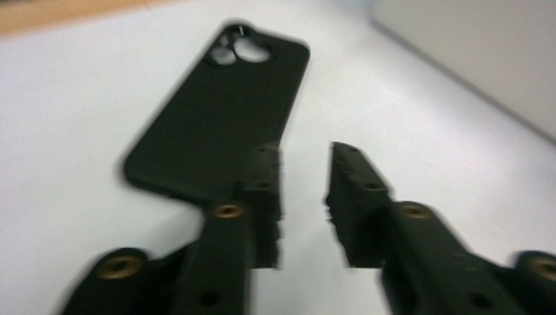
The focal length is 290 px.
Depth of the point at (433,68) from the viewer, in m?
0.249 m

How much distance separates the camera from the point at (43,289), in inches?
4.6 in

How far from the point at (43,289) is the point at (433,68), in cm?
29.9 cm

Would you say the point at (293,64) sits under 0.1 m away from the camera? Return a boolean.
False

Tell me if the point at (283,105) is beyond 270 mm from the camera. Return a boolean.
False

